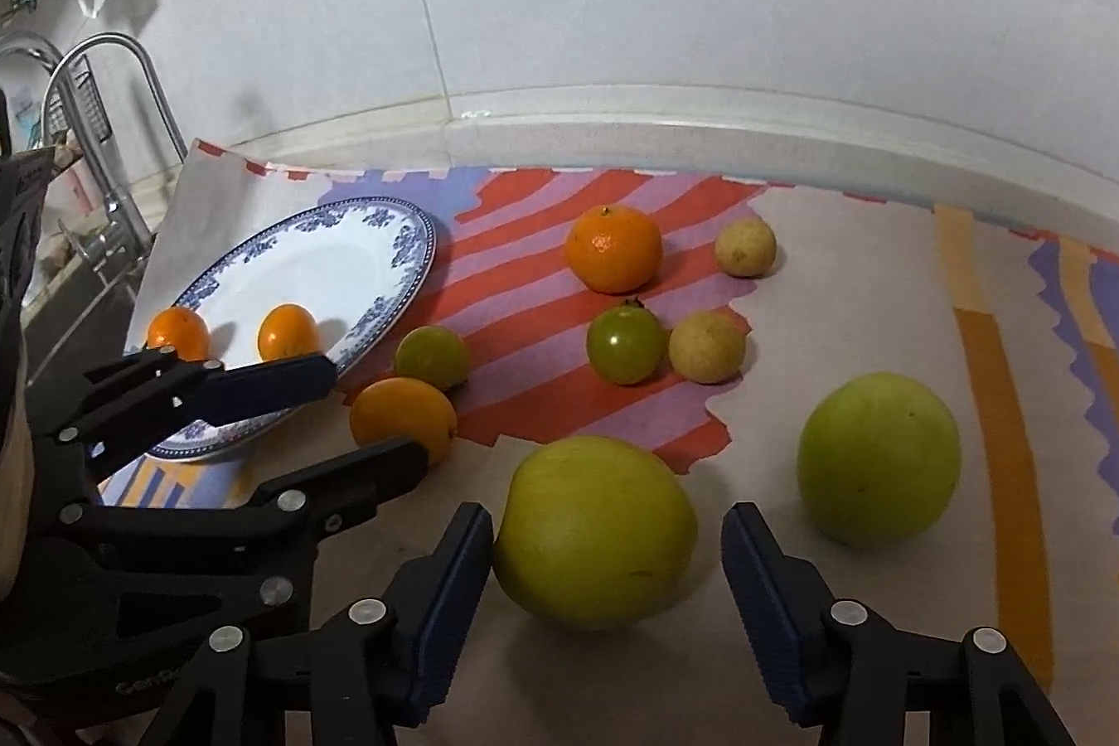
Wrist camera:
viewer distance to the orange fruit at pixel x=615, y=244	20.8 centimetres
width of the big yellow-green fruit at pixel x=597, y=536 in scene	4.3 centimetres
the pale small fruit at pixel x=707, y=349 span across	2.7 centimetres
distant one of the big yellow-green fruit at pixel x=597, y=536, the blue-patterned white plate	The blue-patterned white plate
